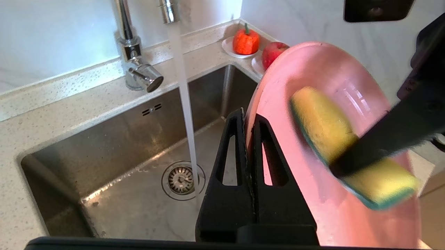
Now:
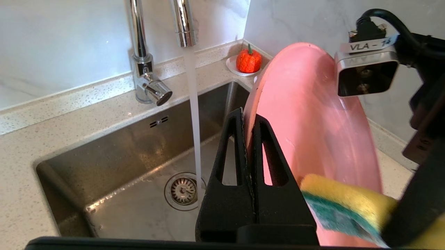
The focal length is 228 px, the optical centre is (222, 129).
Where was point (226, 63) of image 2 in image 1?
[222, 45]
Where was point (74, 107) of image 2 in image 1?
[60, 96]
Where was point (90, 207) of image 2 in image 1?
[85, 200]
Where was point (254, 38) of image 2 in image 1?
[251, 17]
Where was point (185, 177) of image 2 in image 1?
[183, 166]
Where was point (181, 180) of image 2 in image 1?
[179, 169]
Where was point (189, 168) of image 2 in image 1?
[187, 157]
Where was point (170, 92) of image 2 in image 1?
[161, 77]
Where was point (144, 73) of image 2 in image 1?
[132, 57]
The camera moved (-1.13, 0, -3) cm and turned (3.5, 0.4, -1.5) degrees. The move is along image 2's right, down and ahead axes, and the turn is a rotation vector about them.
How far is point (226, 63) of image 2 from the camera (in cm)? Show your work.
Match in image 1: (222, 45)
Lens distortion: small
Without the rotation = (222, 45) rotated by (-3.5, -0.4, 1.5) degrees = (222, 60)
Parallax in x = 222 - 226 = -4 px, too small to triangulate
Depth by eye ≈ 71.5 cm
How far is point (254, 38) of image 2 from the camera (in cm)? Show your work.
Match in image 1: (251, 17)
Lens distortion: small
Without the rotation = (251, 17) rotated by (-3.5, -0.4, 1.5) degrees = (251, 35)
Parallax in x = 251 - 254 = -3 px, too small to triangulate
Depth by eye ≈ 71.8 cm
